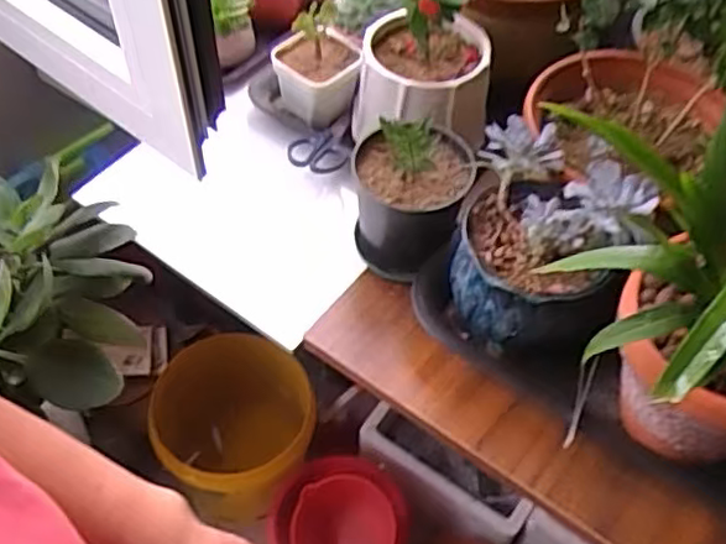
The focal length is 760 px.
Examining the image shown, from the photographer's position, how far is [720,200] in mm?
483

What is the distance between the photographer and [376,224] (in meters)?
0.71

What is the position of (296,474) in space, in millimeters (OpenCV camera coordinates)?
(-107, 324, 1223)

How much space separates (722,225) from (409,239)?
287 mm

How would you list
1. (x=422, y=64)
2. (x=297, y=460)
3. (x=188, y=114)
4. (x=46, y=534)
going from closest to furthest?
1. (x=46, y=534)
2. (x=188, y=114)
3. (x=422, y=64)
4. (x=297, y=460)

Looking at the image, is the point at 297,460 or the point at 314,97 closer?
the point at 314,97

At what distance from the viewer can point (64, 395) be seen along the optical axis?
0.61 metres

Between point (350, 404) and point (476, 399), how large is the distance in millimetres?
681

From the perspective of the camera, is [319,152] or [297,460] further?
[297,460]

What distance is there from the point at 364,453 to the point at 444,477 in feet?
0.45

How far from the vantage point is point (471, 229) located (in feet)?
2.03

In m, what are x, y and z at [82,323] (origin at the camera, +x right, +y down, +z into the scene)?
(-0.245, 0.045, 0.662)

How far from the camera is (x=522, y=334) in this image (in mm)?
625

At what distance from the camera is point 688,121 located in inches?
27.68

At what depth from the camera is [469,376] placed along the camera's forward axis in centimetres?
66.9

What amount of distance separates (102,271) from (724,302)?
1.510ft

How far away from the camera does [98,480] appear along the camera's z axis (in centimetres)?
43.8

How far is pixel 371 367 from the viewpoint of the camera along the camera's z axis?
67.5cm

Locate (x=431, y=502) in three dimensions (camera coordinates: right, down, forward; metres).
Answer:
(0.109, 0.370, 1.230)

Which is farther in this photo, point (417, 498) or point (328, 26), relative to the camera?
point (417, 498)

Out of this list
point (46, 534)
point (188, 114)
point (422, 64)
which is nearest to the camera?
point (46, 534)

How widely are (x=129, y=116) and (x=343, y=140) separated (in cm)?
25.1

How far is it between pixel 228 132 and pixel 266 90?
0.211 feet
